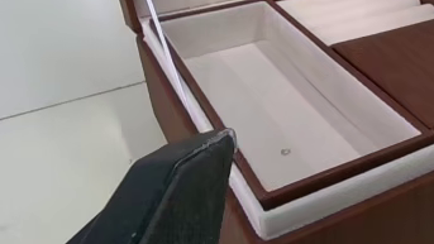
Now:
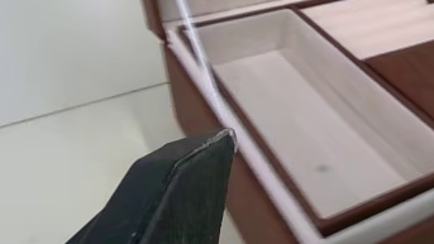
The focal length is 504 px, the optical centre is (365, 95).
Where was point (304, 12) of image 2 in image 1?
[279, 3]
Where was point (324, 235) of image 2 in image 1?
[267, 208]
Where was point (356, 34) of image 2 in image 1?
[327, 23]
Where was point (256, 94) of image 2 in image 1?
[227, 84]
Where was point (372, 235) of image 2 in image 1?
[319, 209]
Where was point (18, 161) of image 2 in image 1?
out of view
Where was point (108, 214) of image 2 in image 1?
on the gripper
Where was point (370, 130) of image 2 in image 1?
[337, 115]
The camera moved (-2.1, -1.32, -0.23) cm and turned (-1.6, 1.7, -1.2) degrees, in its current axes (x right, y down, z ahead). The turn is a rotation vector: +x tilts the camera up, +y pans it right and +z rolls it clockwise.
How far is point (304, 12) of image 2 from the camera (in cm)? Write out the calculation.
In image 1: (279, 3)
Lens distortion: small
Corrected for the turn = (279, 3) rotated by (1.6, -1.7, 1.2) degrees = (265, -14)
Shift in x = 265 - 304 = -39 px
Pixels from centre = 265 - 365 = -100 px
Depth = (focal length · move right - pixels from centre · move ahead) / shift = (504 · (-2.1) - (-100) · (-0.23)) / (-39) = (-1058.4 - 23) / (-39) = -1081.4 / (-39) = 27.7 cm
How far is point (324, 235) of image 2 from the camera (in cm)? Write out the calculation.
In image 1: (267, 208)
Lens distortion: small
Corrected for the turn = (267, 208) rotated by (1.6, -1.7, 1.2) degrees = (250, 192)
Shift in x = 250 - 324 = -74 px
Pixels from centre = 250 - 365 = -115 px
Depth = (focal length · move right - pixels from centre · move ahead) / shift = (504 · (-2.1) - (-115) · (-0.23)) / (-74) = (-1058.4 - 26.45) / (-74) = -1084.85 / (-74) = 14.7 cm
